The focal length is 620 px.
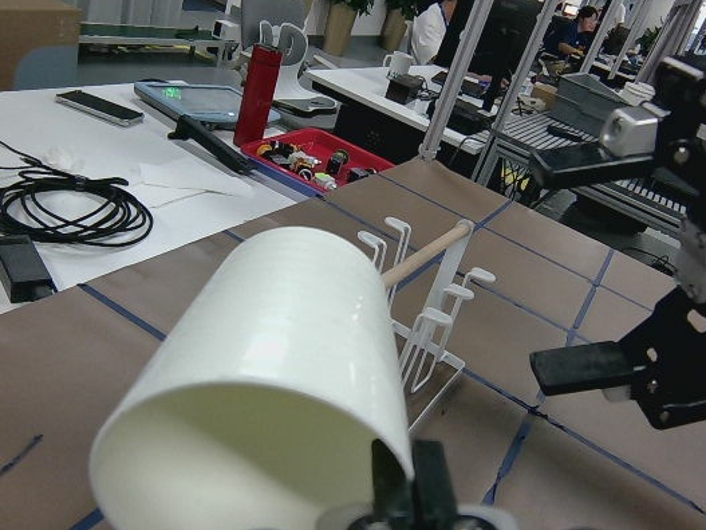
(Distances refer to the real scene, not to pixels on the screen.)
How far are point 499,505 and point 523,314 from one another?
0.390m

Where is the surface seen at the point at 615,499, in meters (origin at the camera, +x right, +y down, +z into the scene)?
(0.271, 0.242, 0.637)

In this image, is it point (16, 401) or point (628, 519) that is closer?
point (16, 401)

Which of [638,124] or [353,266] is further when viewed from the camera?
[638,124]

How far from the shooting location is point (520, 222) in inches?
49.75

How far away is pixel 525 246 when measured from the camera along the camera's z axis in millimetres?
1161

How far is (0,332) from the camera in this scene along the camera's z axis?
0.582 metres

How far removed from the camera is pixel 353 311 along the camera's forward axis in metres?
0.149

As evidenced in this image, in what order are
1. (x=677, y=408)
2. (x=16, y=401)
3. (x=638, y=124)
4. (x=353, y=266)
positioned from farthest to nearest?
(x=16, y=401) → (x=677, y=408) → (x=638, y=124) → (x=353, y=266)

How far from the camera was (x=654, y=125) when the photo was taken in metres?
0.205

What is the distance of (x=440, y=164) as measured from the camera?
1413 mm

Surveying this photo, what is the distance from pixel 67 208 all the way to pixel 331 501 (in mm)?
890

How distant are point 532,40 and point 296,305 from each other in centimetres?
171.3

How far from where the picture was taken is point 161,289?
711 millimetres

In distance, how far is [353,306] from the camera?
150mm

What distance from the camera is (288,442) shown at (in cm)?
16.2

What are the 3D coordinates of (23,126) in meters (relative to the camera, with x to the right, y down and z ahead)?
(-0.594, -0.249, 1.127)

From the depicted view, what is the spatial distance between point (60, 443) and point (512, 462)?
16.68 inches

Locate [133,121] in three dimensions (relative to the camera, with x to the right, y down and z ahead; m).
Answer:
(-0.452, -0.296, 1.283)

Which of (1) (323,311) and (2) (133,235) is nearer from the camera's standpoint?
(1) (323,311)

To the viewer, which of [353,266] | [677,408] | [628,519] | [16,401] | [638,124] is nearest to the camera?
[353,266]

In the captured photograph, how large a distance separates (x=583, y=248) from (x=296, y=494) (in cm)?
118.6

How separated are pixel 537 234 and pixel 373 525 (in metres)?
1.189
